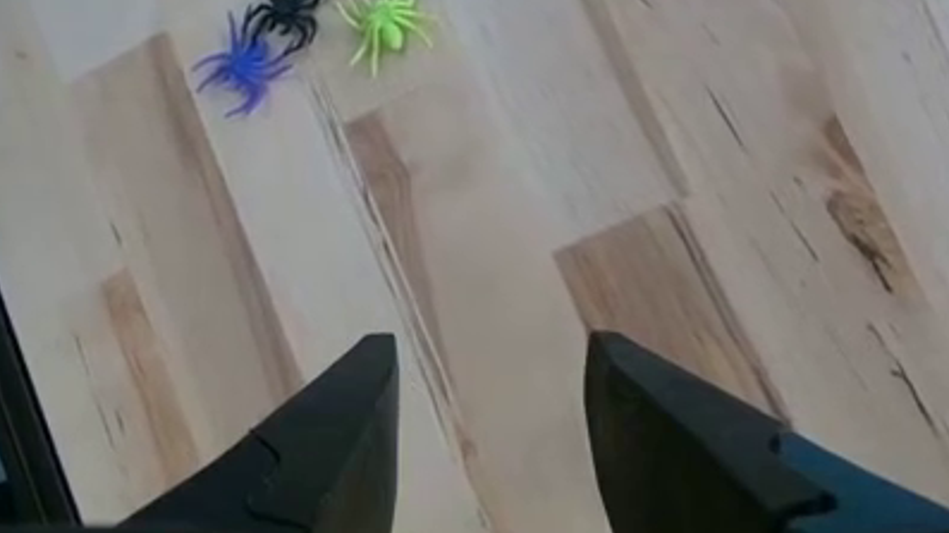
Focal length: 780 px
Prompt: tool tip to the small purple spider @ (247, 68), distance please
Give it in centimeters. Round it.
Response: 18 centimetres

Prompt: How far ahead of the fingertips is the black spider @ (283, 15), measured along the gripper's pointing direction? Give it in centimeters. Round it.
Response: 17 centimetres

Prompt: Does the black spider @ (283, 15) sit on the left-hand side of the gripper in this picture?
Response: Yes

Prompt: Determine the vertical component, in the gripper camera image, of the black spider @ (283, 15)'s offset from the gripper's pointing line. Give it in centimeters. Round it.
Response: 3 centimetres up

Prompt: On which side, left or right, of the fingers is the green spider @ (383, 17)?
Response: Left

Prompt: What is the up/down distance the TCP must travel in the tool frame to align with the green spider @ (383, 17)? Give it in centimeters. Round it.
Response: 3 centimetres up

Prompt: What's the distance from my viewpoint to the green spider @ (383, 17)? Give it in centimeters. Round it.
Response: 24 centimetres

